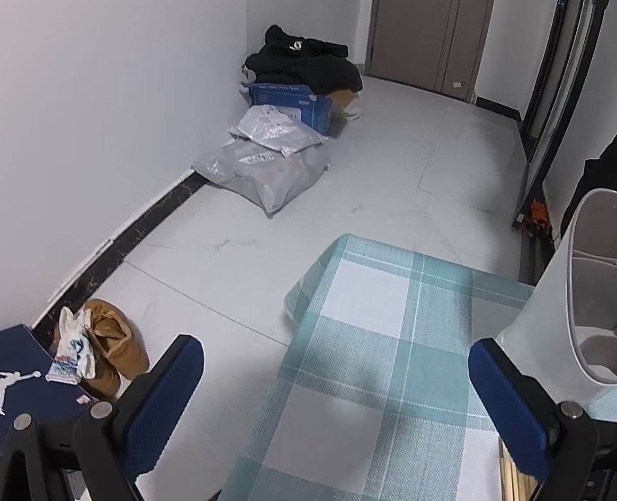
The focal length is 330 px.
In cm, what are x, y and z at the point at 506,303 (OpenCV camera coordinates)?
(21.4, 5.8, 30.4)

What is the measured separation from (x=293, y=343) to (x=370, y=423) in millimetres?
93

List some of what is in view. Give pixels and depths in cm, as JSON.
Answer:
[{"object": "checked cloth", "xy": [386, 314], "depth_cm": 29.5}, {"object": "white utensil holder", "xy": [593, 292], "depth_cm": 16.6}]

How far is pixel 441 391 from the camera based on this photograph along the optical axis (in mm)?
239

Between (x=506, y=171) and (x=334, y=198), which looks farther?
(x=506, y=171)

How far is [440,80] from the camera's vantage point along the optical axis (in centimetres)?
206.2

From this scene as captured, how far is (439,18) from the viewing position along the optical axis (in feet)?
5.70

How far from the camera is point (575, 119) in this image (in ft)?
2.68

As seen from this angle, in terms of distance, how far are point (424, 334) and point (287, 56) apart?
3.706 ft

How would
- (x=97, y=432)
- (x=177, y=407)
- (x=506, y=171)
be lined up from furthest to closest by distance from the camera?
1. (x=506, y=171)
2. (x=177, y=407)
3. (x=97, y=432)

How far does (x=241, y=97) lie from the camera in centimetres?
119.2

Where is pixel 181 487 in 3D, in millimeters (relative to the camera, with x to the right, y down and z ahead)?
(-261, 465, 484)

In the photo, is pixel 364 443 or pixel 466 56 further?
pixel 466 56

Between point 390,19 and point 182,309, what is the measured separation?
7.684 feet

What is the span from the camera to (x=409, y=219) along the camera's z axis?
3.462ft

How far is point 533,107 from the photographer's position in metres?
1.66

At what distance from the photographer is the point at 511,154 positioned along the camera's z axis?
58.88 inches

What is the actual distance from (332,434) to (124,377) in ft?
2.08
